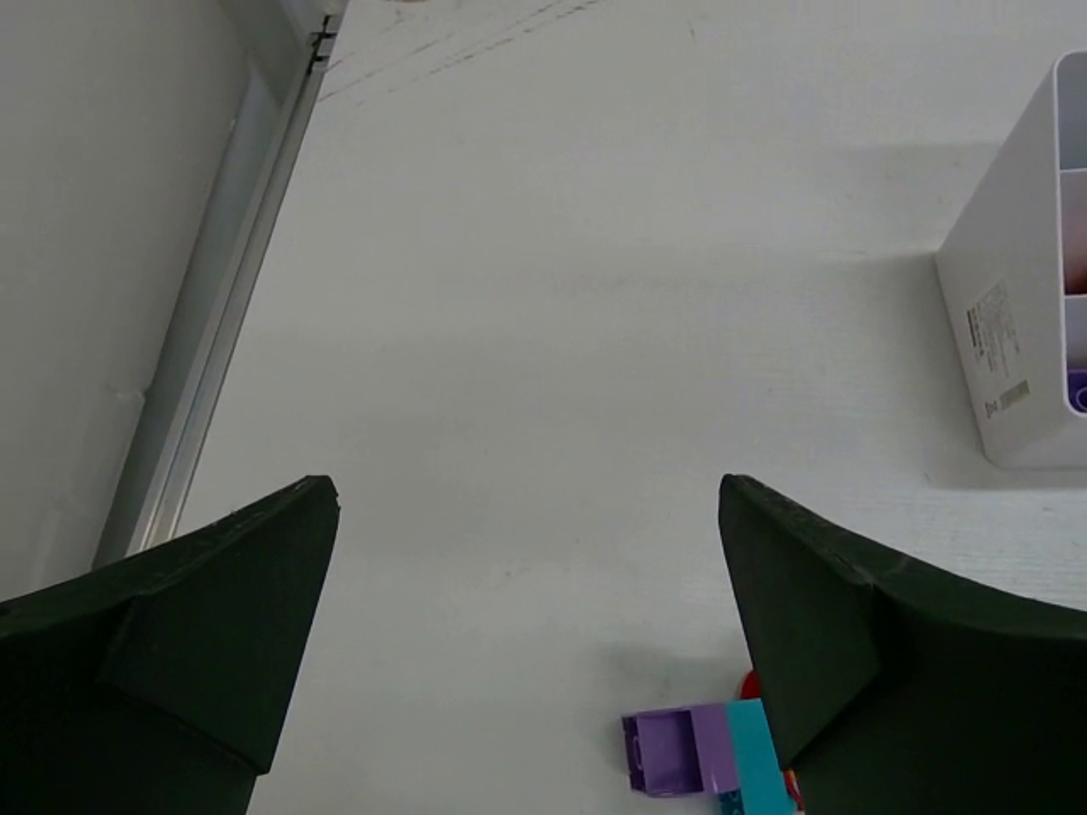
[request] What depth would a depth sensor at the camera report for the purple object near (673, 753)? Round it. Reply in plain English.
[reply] 11 inches or so.
